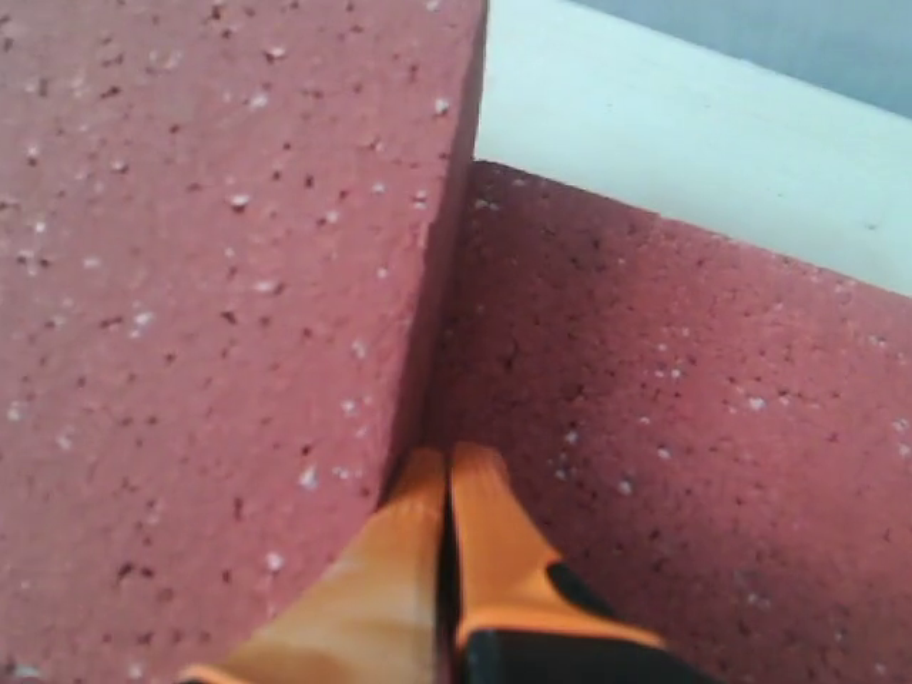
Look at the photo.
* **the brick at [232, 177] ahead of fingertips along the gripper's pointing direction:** 1 centimeter
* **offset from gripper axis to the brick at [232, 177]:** left 3 centimeters; up 5 centimeters
